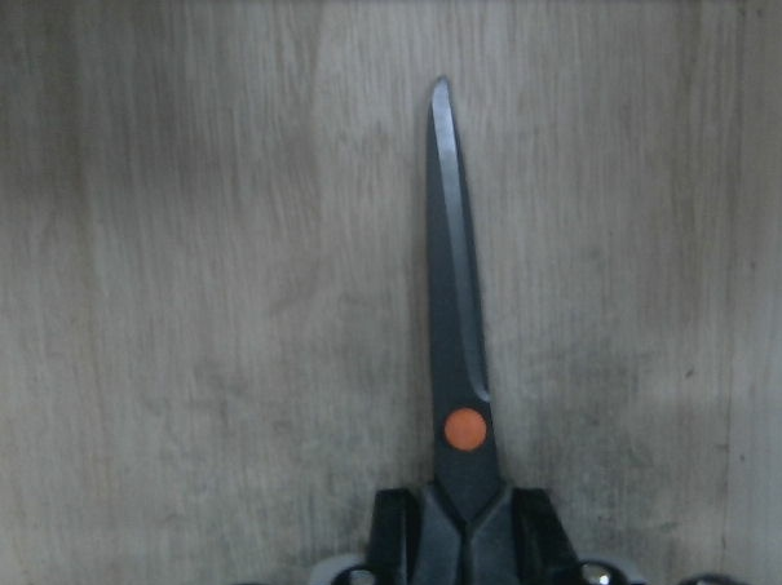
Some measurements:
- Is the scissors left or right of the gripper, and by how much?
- right by 2 millimetres
